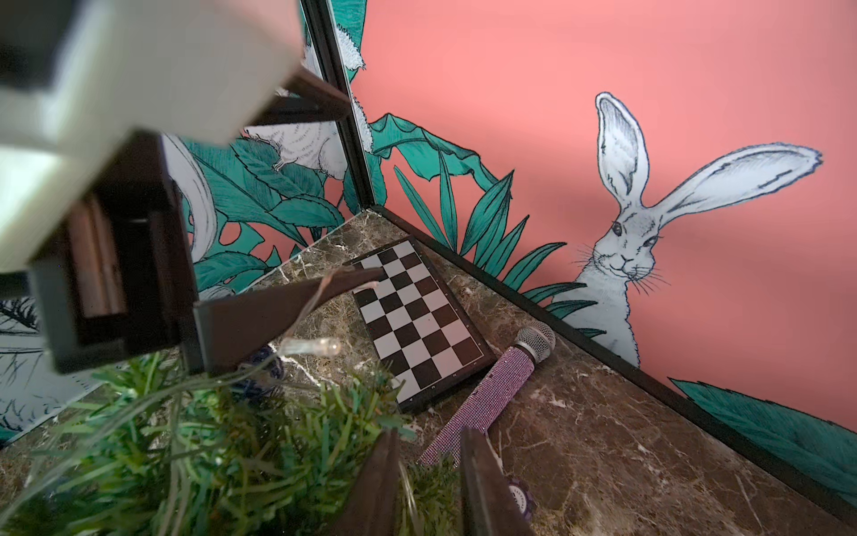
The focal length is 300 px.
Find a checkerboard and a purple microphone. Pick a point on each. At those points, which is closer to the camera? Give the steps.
Checkerboard: at (430, 345), depth ≈ 42.7 cm
Purple microphone: at (507, 376), depth ≈ 37.8 cm
Compare the depths: 37.8 < 42.7
Closer to the camera: purple microphone
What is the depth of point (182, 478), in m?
0.09
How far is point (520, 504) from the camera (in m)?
0.33
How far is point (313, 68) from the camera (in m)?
0.54
